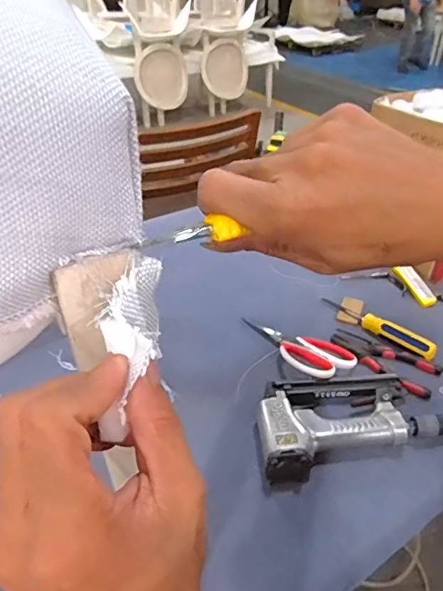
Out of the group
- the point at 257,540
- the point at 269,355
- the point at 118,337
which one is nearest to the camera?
the point at 118,337

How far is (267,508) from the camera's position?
0.53 m

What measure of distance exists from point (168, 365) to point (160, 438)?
47.8cm

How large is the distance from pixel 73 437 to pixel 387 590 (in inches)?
48.10

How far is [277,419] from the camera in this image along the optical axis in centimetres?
56.8

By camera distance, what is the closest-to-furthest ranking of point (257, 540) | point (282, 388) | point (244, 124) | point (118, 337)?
1. point (118, 337)
2. point (257, 540)
3. point (282, 388)
4. point (244, 124)

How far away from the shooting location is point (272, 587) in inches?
18.76

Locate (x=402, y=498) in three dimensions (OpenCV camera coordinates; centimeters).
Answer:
(20.5, 22.9, 54.1)

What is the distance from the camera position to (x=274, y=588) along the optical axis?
0.47 meters

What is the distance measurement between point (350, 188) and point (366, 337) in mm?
548

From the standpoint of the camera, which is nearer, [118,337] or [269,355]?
[118,337]

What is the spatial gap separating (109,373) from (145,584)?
74 millimetres

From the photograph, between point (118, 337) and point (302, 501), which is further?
point (302, 501)

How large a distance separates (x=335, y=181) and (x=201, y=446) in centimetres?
44.5

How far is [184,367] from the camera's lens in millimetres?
686

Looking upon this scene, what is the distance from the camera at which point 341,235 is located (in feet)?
0.74

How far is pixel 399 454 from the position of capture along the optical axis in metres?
0.57

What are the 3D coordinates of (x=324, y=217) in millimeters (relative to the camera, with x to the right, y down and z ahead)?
(47, -35, 218)

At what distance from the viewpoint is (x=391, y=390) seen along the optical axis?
628 millimetres

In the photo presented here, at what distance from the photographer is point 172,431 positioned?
0.674ft

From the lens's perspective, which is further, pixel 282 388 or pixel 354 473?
pixel 282 388

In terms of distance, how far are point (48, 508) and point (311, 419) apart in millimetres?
449

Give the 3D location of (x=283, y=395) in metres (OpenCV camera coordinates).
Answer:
(0.078, 0.124, 0.608)
